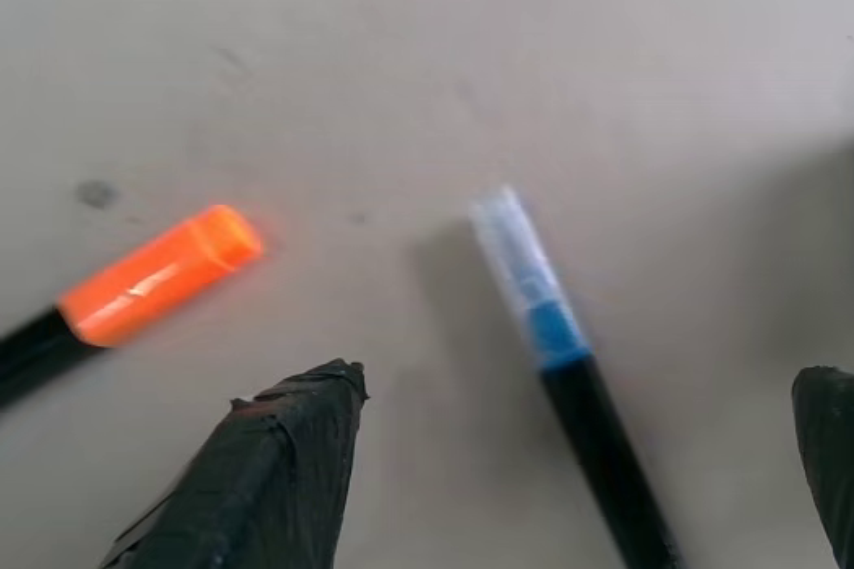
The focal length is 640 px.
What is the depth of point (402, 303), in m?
0.116
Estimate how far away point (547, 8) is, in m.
0.124
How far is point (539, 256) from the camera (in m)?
0.115
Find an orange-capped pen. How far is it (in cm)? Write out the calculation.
Position in the image: (207, 246)
Edges: (100, 271), (136, 331)
Apparent size = sqrt((136 - 100)**2 + (331 - 271)**2) = 70 px
True size ~ 1.2 cm
Distance from the camera = focal length * true size / apparent size = 640 * 1.2 / 70 = 11.0 cm
